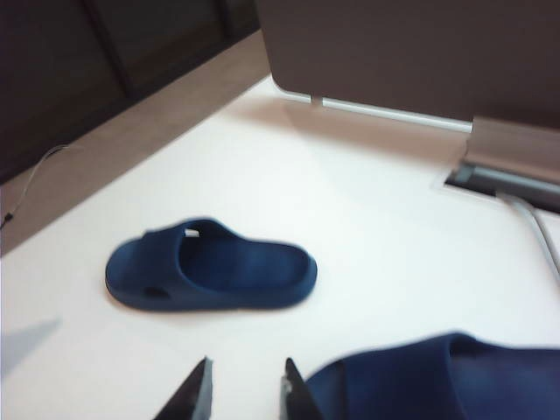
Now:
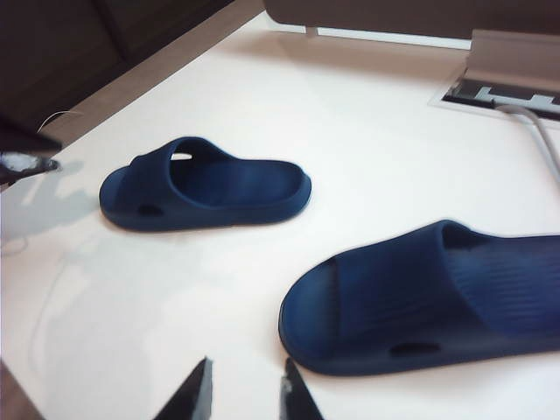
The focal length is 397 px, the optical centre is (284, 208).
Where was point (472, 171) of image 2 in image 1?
[474, 264]
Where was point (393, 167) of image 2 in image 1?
[397, 254]
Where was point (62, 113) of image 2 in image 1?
[62, 148]
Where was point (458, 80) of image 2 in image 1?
[459, 163]
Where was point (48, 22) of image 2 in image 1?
[55, 60]
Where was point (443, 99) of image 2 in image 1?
[445, 182]
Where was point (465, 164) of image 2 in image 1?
[466, 255]
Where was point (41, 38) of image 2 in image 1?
[47, 75]
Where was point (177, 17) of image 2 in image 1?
[181, 57]
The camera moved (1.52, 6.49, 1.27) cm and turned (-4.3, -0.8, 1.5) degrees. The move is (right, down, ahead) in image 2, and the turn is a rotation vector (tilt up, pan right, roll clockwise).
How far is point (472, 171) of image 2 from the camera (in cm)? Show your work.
In image 1: (474, 264)
Lens distortion: small
Corrected for the turn = (474, 264) rotated by (4.3, 0.8, -1.5) degrees = (480, 229)
Shift in y = 229 - 171 = 58 px
Pixels from centre = 229 - 208 = 21 px
Depth = (focal length * move down - pixels from centre * move ahead) / shift = (397 * 6.49 - 21 * 1.27) / 58 = (2576.53 - 26.67) / 58 = 2549.86 / 58 = 44.0 cm
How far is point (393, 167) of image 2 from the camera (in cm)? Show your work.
In image 1: (397, 254)
Lens distortion: small
Corrected for the turn = (397, 254) rotated by (4.3, 0.8, -1.5) degrees = (403, 221)
Shift in y = 221 - 167 = 54 px
Pixels from centre = 221 - 208 = 13 px
Depth = (focal length * move down - pixels from centre * move ahead) / shift = (397 * 6.49 - 13 * 1.27) / 54 = (2576.53 - 16.51) / 54 = 2560.02 / 54 = 47.4 cm
